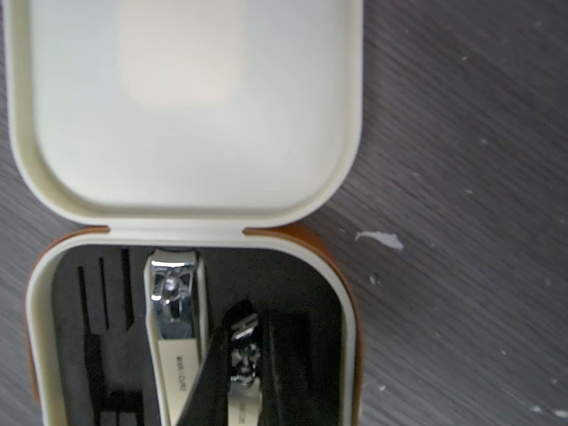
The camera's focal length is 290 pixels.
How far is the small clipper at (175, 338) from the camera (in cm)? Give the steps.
True size ~ 1.5 cm
Edge pixels: (156, 339), (199, 338)
Size in the image = sqrt((199 - 156)**2 + (339 - 338)**2) = 43 px
Distance from the camera = focal length * true size / size in the image = 290 * 1.5 / 43 = 10.1 cm
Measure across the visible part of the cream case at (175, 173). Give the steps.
True size ~ 11.0 cm
Edge pixels: (21, 173), (346, 173)
Size in the image = 346 - 21 = 325 px
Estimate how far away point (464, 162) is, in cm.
9.0
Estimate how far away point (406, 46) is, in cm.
8.6
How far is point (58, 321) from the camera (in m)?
0.107
